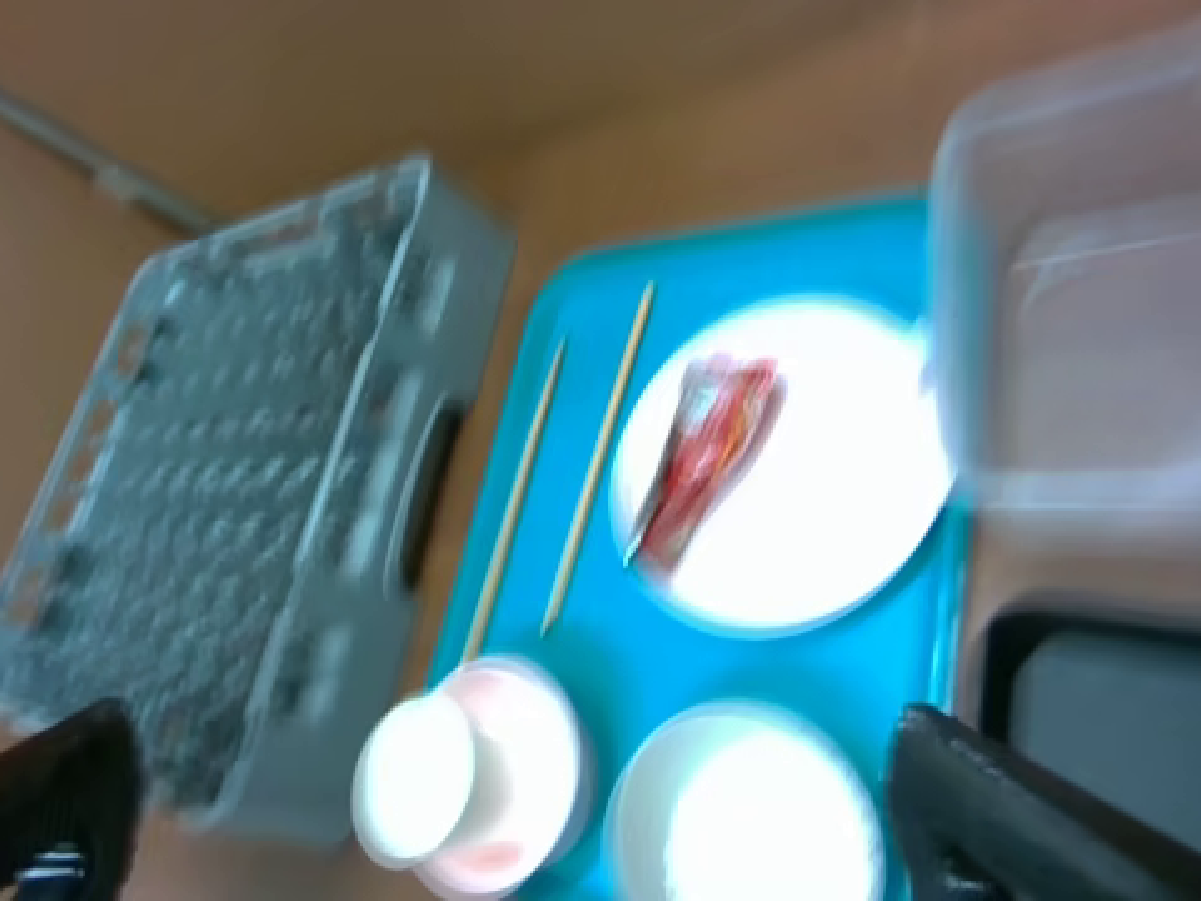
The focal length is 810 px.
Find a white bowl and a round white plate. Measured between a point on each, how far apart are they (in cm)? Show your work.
White bowl: pixel (744, 822), depth ≈ 38.2 cm
Round white plate: pixel (814, 526), depth ≈ 41.8 cm
Offset across the image ≈ 14.4 cm
Depth offset = 41.8 - 38.2 = 3.6 cm
Distance = √(offset across the image² + depth offset²) = √(14.4² + 3.6²) = 14.8 cm
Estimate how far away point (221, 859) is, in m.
0.614
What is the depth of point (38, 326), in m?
0.951
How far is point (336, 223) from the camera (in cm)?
72.9
